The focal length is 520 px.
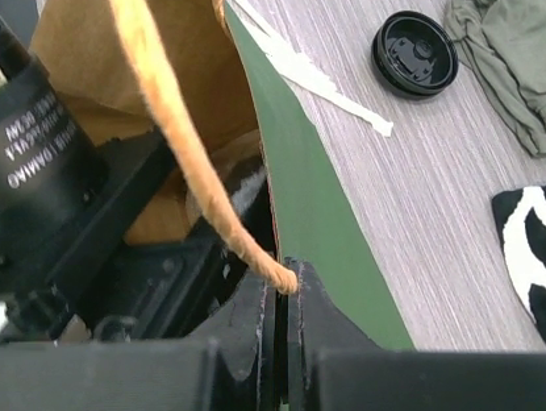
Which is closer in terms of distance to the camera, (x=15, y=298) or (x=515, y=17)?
(x=15, y=298)

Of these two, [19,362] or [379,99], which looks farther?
[379,99]

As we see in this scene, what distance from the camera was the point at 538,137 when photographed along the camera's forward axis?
1.705 ft

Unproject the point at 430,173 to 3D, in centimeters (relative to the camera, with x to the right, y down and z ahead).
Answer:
(15.4, -3.1, 49.5)

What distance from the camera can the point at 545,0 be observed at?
0.568m

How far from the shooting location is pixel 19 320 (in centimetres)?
12.3

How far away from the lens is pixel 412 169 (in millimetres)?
492

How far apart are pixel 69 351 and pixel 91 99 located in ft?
0.677

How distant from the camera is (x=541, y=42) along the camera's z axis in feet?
1.844

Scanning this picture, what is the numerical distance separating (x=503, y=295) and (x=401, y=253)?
0.342ft

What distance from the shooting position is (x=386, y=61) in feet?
1.600

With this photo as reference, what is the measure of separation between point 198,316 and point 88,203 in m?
0.047

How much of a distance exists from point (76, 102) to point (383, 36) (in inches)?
14.19

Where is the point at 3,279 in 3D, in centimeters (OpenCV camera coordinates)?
(-6.9, 1.9, 13.3)

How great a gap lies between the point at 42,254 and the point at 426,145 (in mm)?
433

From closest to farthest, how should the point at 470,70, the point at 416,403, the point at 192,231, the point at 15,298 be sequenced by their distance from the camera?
the point at 416,403, the point at 15,298, the point at 192,231, the point at 470,70

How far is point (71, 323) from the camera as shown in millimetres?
127

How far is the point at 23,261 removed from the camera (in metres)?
0.138

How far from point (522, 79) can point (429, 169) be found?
0.152m

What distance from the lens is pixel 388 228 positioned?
1.520 feet

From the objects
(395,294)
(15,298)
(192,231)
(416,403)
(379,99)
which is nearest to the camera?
(416,403)

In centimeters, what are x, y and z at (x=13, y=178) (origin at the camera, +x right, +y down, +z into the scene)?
(-6.8, -0.7, 13.7)

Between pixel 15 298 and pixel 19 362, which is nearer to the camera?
pixel 19 362
